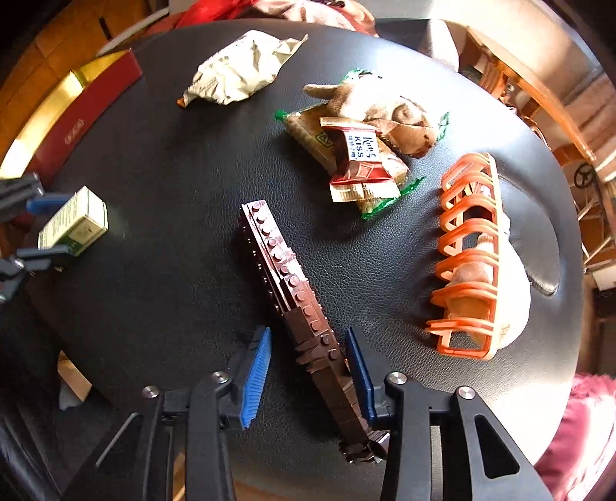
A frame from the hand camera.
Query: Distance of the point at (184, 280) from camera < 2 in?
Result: No
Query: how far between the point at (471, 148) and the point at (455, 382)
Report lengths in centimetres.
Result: About 22.0 cm, straight-line.
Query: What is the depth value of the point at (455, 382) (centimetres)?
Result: It's 12.7 cm away.
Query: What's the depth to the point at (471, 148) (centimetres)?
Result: 17.8 cm, roughly.
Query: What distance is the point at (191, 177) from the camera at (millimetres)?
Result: Roughly 152 mm from the viewpoint.
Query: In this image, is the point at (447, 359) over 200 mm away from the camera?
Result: No
